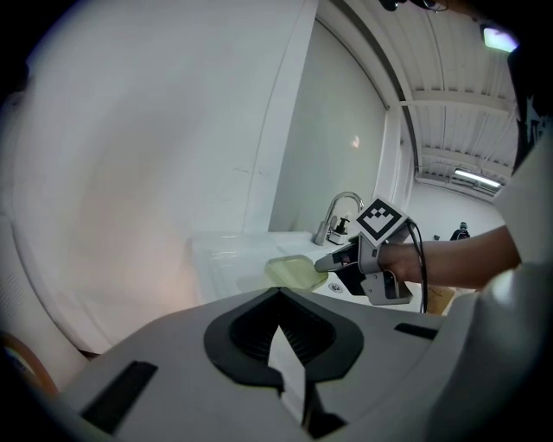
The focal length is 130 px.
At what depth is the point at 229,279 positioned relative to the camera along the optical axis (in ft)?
0.850

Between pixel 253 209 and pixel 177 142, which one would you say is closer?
pixel 177 142

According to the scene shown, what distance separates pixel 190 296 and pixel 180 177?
0.395 m

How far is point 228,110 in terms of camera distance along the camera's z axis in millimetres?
289

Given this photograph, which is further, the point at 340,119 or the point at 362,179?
the point at 362,179

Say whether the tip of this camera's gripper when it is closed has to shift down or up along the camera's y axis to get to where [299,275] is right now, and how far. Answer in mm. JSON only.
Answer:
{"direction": "down", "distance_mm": 63}

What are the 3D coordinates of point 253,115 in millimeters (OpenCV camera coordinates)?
(-70, -318, 327)

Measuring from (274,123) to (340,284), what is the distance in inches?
27.59

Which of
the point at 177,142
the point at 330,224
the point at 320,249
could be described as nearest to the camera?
the point at 177,142

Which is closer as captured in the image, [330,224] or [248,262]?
[248,262]

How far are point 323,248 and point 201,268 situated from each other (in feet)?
1.607

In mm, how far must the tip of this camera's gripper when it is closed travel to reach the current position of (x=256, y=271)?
229

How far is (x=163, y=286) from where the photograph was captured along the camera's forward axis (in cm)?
31.4

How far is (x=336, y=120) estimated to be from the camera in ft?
2.337

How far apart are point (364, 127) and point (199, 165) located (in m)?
1.428

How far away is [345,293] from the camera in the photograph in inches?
19.07

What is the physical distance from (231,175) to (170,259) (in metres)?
0.307

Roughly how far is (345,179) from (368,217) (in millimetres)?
900

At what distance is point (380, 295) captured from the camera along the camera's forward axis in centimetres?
15.8

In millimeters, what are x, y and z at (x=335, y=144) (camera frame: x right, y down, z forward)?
(397, -514, 765)

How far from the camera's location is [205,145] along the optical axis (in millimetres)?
291

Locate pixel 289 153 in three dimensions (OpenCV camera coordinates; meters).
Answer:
(0.064, -0.331, 0.596)

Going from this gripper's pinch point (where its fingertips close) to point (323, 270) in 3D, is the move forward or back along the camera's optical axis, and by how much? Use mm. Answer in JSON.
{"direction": "forward", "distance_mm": 137}

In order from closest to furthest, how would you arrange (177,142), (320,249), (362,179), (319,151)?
(177,142), (320,249), (319,151), (362,179)

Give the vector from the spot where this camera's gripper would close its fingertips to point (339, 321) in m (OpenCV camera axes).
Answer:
(0.026, 0.003, -0.053)

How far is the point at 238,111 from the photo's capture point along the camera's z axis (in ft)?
0.993

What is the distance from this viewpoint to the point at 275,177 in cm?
42.6
